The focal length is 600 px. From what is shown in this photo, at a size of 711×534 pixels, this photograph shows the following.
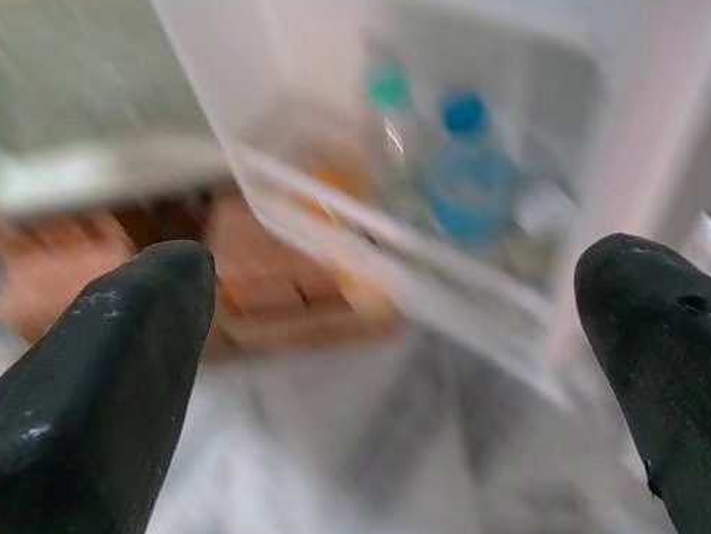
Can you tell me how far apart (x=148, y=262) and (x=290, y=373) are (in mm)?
820

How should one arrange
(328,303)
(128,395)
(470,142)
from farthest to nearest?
1. (328,303)
2. (470,142)
3. (128,395)

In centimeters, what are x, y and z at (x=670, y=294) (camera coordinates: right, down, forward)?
(4.1, 0.4, 7.7)

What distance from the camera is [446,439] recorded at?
2.682 feet

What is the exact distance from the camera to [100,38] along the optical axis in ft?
2.311

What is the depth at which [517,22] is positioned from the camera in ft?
0.839

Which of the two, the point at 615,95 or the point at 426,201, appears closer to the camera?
the point at 615,95

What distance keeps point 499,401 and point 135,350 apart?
0.816m

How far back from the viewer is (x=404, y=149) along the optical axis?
0.469 meters

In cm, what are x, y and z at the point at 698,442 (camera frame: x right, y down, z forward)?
(4.0, 2.1, 7.0)

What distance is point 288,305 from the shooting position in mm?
851

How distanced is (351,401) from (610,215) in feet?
2.013

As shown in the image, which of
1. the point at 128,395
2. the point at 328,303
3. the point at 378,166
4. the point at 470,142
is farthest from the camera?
the point at 328,303

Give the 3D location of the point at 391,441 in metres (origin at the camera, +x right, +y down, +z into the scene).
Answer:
(0.049, 0.238, 0.824)

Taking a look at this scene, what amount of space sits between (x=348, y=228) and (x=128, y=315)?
1.567 feet

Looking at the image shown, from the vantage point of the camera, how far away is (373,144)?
50.0 centimetres

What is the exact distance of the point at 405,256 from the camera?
51.9 cm

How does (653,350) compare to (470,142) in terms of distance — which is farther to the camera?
(470,142)

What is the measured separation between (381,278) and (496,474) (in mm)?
392

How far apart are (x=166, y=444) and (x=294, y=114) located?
1.664 ft

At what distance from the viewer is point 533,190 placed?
0.432 m

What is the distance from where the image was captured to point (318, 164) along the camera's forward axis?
59.1 centimetres
